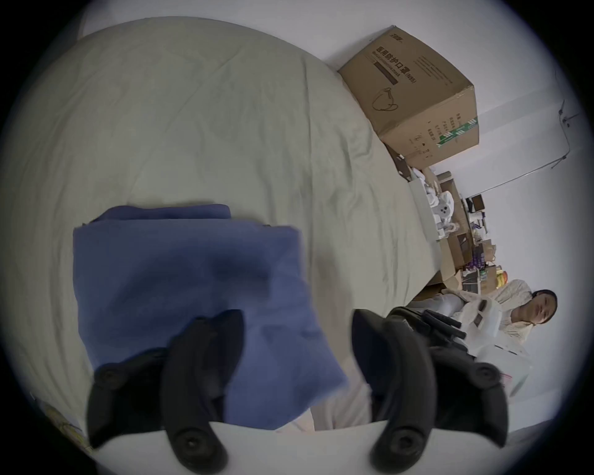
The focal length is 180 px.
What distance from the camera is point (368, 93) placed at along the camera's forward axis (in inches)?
23.38

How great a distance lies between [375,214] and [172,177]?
0.376 m

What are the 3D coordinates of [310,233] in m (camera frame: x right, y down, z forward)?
(0.017, -0.006, 0.236)

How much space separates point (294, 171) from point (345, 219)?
0.118 metres

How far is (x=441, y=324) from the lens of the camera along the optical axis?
141 mm

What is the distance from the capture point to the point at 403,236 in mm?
446

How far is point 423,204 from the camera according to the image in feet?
2.019

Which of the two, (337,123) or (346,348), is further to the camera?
(337,123)

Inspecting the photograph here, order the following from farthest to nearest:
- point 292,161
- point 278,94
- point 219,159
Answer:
point 278,94, point 292,161, point 219,159

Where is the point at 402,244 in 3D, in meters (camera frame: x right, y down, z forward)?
(0.287, 0.016, 0.425)

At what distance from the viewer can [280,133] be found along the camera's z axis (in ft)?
0.837

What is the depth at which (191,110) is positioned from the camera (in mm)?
172

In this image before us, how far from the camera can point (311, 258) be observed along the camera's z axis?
226 mm

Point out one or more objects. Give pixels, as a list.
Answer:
- folded blue shirt (179, 288)

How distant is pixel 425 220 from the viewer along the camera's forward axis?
2.016 ft

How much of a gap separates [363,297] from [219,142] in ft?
1.046

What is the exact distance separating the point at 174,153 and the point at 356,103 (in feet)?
2.556

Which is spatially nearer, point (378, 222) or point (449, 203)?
point (378, 222)
